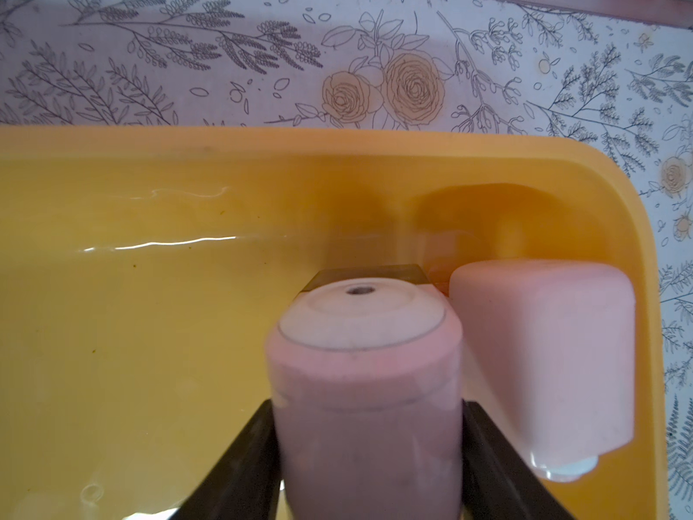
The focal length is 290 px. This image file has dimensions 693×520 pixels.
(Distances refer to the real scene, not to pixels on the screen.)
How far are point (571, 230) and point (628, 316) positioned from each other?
4.8 cm

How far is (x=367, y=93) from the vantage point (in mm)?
162

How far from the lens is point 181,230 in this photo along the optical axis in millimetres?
141

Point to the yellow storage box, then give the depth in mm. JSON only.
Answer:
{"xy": [629, 188], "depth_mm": 109}

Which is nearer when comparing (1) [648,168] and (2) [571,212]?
(2) [571,212]

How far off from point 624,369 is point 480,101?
15.1 centimetres

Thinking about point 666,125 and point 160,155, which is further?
point 666,125

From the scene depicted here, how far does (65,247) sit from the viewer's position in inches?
5.29

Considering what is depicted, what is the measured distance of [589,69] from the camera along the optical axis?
19.1 cm

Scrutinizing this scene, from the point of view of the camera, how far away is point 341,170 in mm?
99

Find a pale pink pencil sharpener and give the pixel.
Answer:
[364,355]

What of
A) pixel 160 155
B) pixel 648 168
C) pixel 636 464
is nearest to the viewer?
pixel 160 155

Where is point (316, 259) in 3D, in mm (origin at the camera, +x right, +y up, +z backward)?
(-15, 1, -156)

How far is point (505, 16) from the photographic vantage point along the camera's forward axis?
0.581 ft

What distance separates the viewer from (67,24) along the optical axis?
0.445 ft

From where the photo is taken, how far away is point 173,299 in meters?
0.145

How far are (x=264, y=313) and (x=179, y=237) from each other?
0.052 m

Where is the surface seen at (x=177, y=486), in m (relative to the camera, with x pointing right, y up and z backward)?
(-0.082, -0.103, -0.150)

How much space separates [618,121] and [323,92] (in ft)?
0.703
